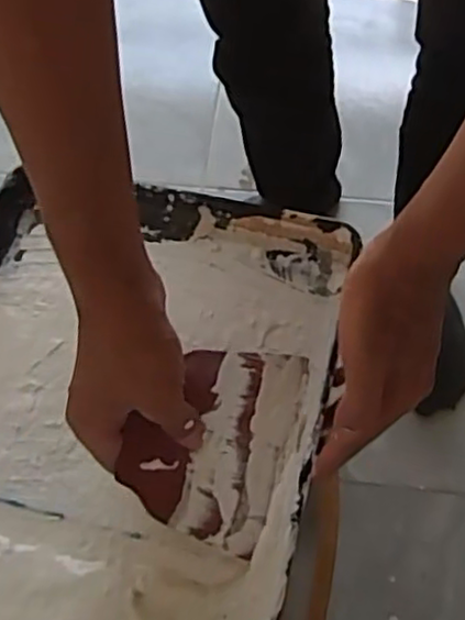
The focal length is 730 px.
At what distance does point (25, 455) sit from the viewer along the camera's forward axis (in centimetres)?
49.3

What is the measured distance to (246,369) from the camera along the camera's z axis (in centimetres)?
47.0

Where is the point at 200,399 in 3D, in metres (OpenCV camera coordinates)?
(-0.019, 0.054, 0.461)

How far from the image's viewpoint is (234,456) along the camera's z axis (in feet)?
1.505

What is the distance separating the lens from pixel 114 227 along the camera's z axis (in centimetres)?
37.8

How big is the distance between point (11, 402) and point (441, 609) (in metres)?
0.588

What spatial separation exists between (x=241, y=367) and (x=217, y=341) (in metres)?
0.049

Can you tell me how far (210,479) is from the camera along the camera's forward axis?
0.451m

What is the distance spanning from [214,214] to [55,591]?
270 millimetres

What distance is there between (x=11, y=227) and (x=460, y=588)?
647 mm

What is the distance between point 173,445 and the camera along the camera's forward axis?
0.451m

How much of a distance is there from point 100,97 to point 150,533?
0.882 ft

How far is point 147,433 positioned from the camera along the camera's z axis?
448 mm

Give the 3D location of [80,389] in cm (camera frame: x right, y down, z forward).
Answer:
(-8.3, 4.3, 41.5)

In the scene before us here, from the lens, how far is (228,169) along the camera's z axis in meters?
1.074

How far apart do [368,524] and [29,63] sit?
0.739m

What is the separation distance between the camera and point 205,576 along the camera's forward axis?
45.7 cm

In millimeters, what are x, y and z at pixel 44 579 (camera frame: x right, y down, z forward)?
(-112, 160, 464)
